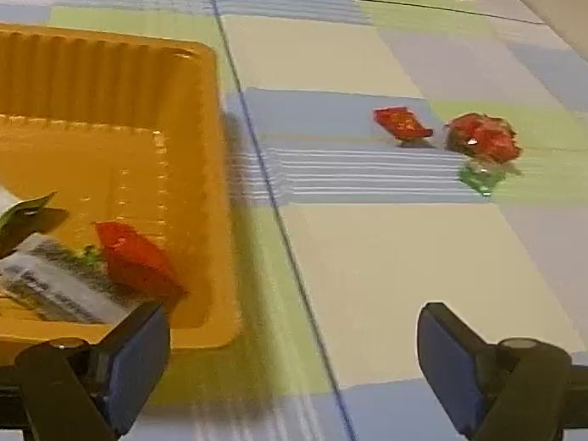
Check whether the width of the small red candy at <135, 261> is under 1 centimetre. Write 1 for yes and 0 for no.

0

The small red candy at <135, 261> vs the orange tray at <112, 124>, which is nearer the lens? Reply in plain English.

In the depth comparison of the small red candy at <135, 261> and the orange tray at <112, 124>, the closer one is the small red candy.

